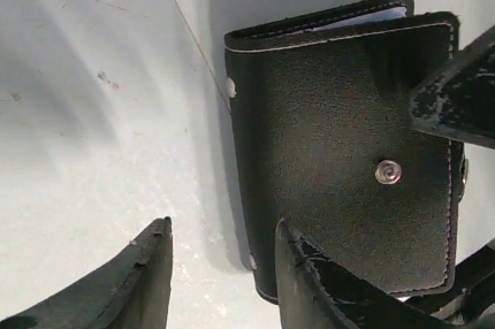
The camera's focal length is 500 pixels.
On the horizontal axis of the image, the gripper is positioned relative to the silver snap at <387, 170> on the left.
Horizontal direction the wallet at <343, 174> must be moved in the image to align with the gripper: left.
